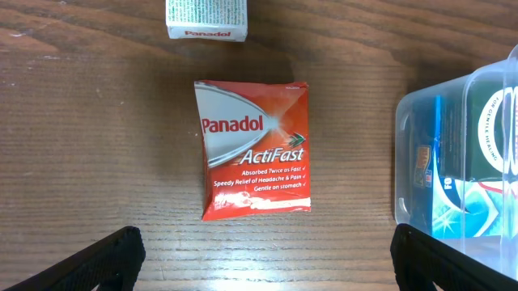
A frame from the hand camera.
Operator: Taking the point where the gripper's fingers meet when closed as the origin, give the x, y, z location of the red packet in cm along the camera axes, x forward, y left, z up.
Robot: 5.9, 0.4, 5.3
